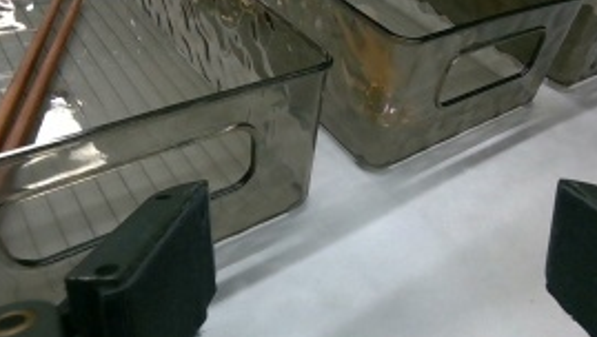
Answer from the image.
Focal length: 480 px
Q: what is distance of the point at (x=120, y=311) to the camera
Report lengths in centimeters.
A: That's 6 cm.
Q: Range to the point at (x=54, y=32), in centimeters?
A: Roughly 31 cm.
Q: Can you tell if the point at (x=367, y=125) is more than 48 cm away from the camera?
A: No.
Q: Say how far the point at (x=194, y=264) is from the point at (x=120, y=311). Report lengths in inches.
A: That's roughly 1 in.
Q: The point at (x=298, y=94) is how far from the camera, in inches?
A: The point at (x=298, y=94) sits about 7 in away.
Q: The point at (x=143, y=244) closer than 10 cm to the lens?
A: Yes.
